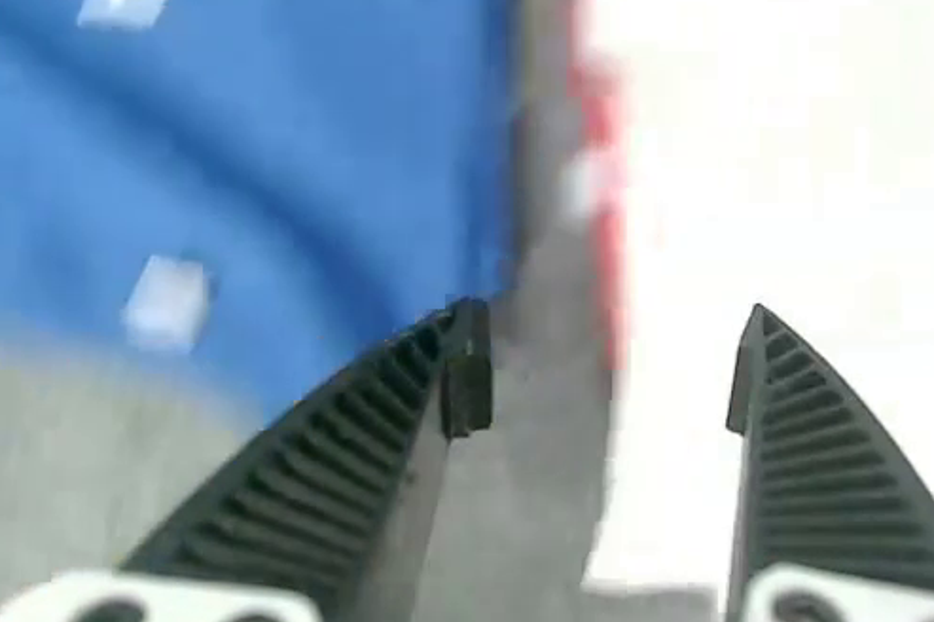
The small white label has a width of 0.021 m.
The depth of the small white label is 0.232 m.
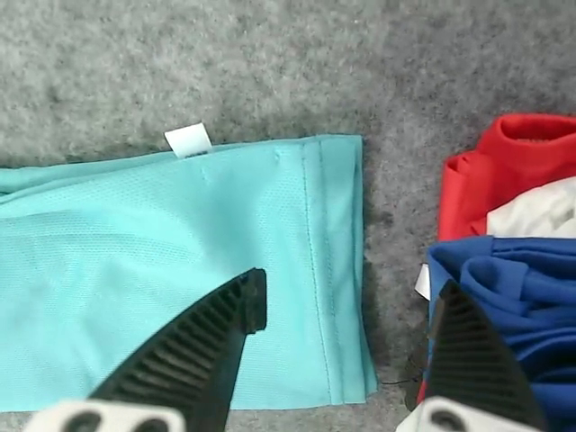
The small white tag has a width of 0.016 m.
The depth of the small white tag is 0.164 m.
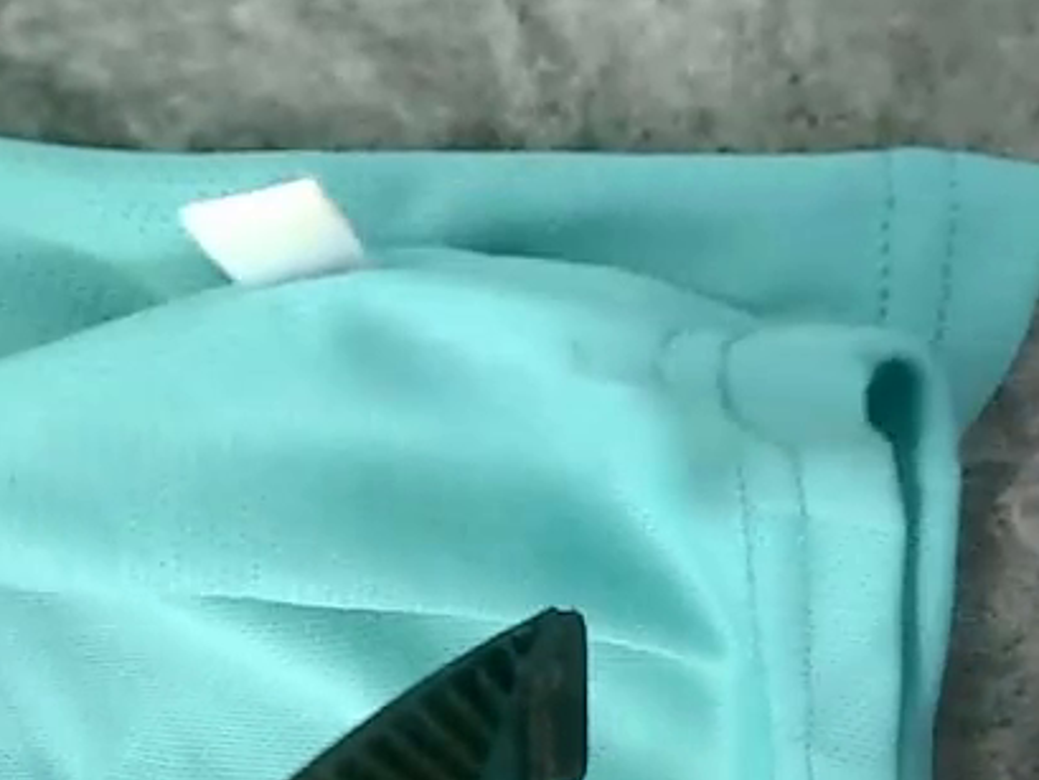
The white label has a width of 0.011 m.
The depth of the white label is 0.129 m.
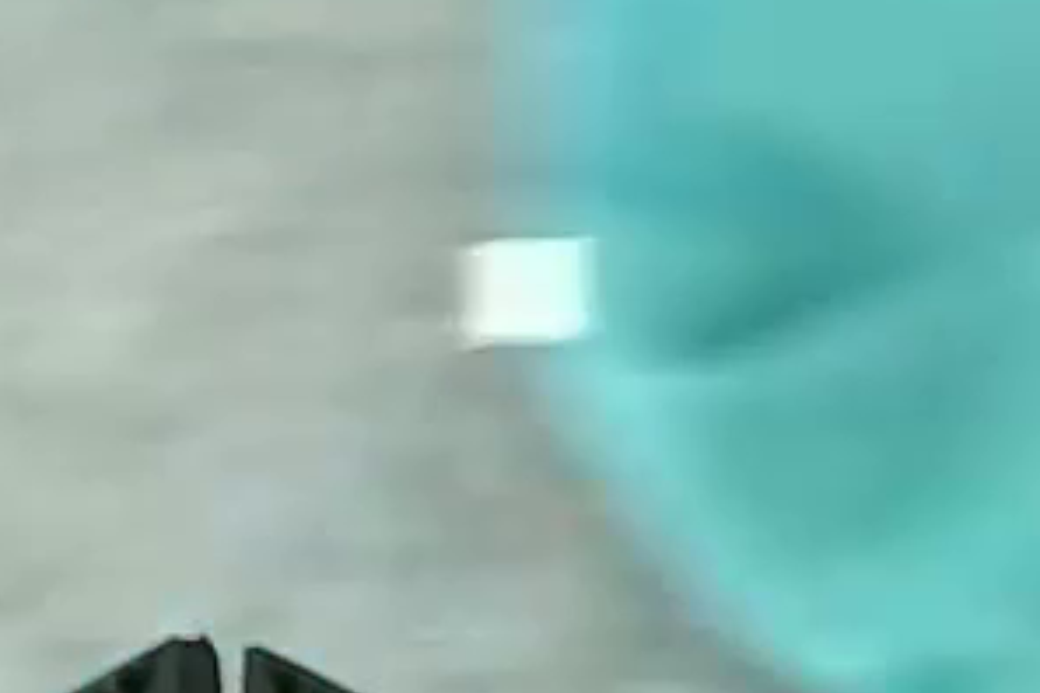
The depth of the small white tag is 0.210 m.
